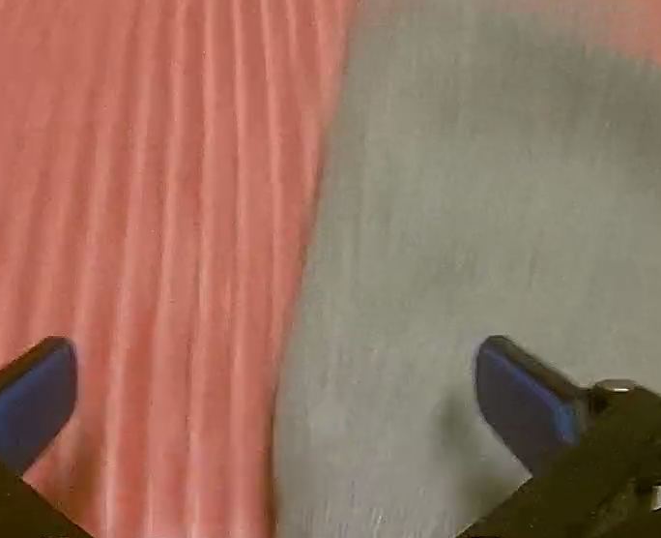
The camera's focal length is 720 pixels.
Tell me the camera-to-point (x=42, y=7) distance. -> approx. 25.4 cm
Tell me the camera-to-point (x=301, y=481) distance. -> approx. 16.4 cm
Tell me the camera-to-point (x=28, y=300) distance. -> approx. 18.4 cm
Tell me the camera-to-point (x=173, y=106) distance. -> approx. 23.7 cm
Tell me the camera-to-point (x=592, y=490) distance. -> approx. 7.8 cm
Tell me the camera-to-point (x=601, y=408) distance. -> approx. 10.0 cm
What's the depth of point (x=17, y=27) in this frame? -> approx. 24.4 cm
